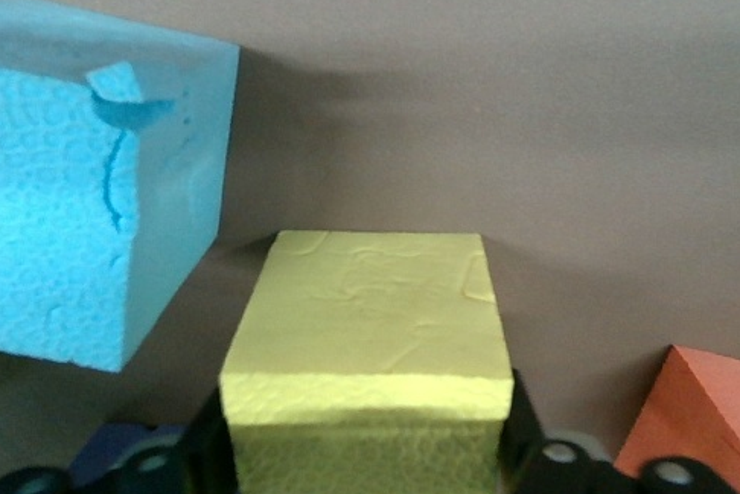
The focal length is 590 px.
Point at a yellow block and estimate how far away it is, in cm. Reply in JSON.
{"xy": [366, 380], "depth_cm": 11.8}
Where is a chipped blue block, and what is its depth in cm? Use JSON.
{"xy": [75, 127], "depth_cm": 10.1}
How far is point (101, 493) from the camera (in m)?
0.108
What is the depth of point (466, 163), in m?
0.167
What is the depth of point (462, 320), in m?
0.135
